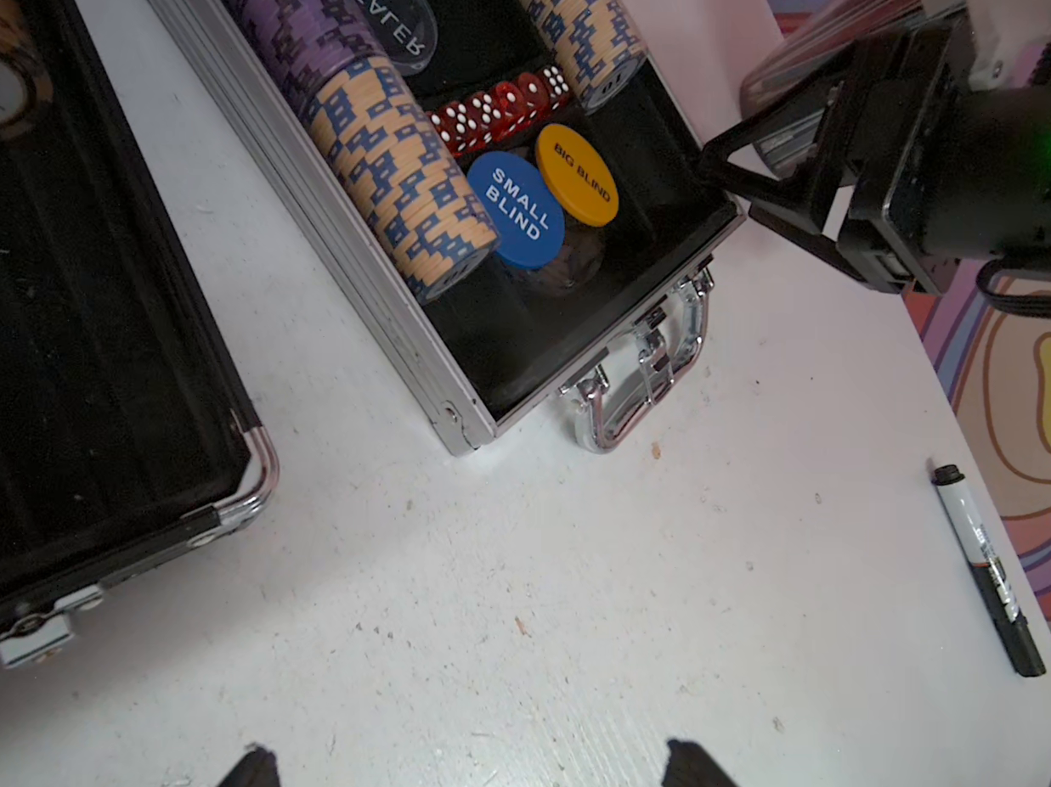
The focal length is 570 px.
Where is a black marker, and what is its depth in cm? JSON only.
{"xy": [1008, 615], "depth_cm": 38.2}
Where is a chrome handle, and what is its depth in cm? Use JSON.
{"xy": [611, 413], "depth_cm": 24.4}
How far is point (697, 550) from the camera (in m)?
0.27
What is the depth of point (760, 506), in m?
0.30
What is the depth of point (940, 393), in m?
0.43
